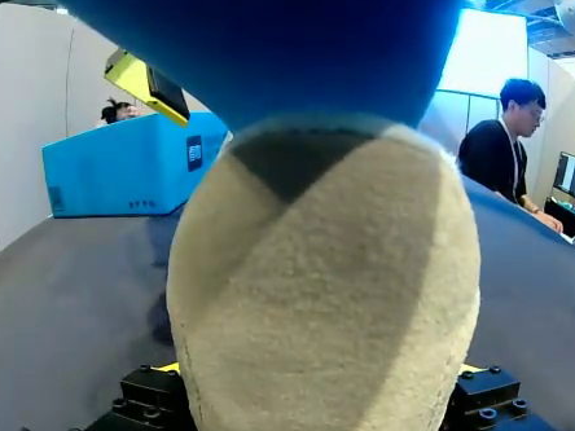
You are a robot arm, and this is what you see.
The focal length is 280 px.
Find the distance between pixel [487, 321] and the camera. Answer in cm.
14.8 centimetres
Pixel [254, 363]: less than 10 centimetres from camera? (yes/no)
Yes
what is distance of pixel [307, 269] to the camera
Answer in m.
0.046 metres
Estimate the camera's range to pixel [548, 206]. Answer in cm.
158.4 centimetres
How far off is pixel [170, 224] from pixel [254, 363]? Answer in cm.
32.0 centimetres
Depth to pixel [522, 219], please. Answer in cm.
36.3 centimetres
